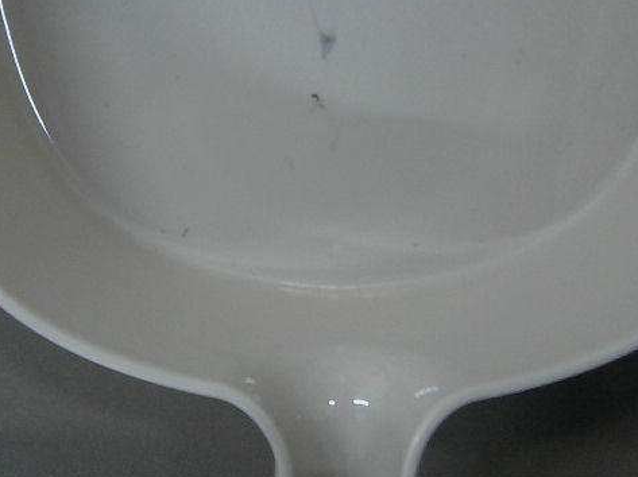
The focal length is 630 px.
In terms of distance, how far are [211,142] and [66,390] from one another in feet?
0.297

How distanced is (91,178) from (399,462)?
0.368 ft

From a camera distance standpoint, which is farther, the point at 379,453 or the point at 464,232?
the point at 464,232

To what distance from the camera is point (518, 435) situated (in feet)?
0.641

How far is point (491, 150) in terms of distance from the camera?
17.4 cm

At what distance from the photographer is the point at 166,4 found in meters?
0.171

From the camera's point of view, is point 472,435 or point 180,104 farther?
point 472,435

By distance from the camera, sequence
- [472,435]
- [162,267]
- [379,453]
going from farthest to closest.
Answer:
[472,435], [162,267], [379,453]

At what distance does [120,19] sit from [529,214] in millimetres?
125

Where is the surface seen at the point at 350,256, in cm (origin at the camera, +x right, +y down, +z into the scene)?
(0.8, 0.5, 17.3)

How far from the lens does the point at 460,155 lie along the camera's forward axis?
17.4 cm

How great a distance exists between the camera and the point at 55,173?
0.174 meters

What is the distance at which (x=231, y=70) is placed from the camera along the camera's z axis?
0.566ft

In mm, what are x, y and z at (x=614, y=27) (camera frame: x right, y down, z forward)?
(80, -57, 171)

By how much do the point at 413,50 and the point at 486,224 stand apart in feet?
0.169

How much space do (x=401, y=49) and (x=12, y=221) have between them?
111 millimetres

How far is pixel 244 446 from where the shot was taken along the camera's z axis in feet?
0.641

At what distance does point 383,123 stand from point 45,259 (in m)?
0.095

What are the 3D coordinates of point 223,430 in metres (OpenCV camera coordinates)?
(-0.030, 0.060, 0.195)

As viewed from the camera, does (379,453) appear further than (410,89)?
No

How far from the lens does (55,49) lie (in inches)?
6.89

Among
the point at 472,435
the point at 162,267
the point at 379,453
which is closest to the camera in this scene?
the point at 379,453

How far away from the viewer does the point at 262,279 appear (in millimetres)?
171
